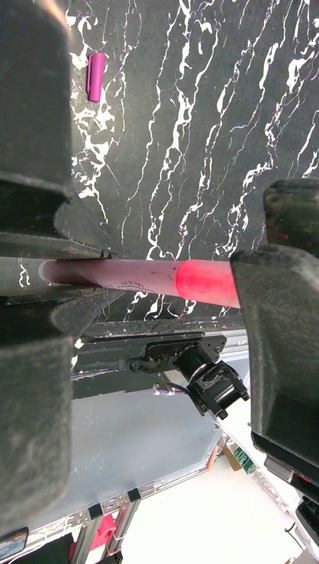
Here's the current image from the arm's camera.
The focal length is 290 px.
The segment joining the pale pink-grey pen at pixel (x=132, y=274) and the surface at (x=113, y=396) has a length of 0.498 m.
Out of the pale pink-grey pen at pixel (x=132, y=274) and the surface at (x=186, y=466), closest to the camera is the pale pink-grey pen at pixel (x=132, y=274).
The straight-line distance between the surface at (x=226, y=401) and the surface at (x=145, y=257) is 0.260 m.
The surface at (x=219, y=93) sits 0.362 m from the camera.
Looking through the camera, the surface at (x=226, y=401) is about 0.453 m away.
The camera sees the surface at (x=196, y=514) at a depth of 2.144 m.
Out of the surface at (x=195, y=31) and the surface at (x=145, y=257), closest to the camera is the surface at (x=195, y=31).
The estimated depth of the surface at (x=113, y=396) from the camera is 0.535 m.
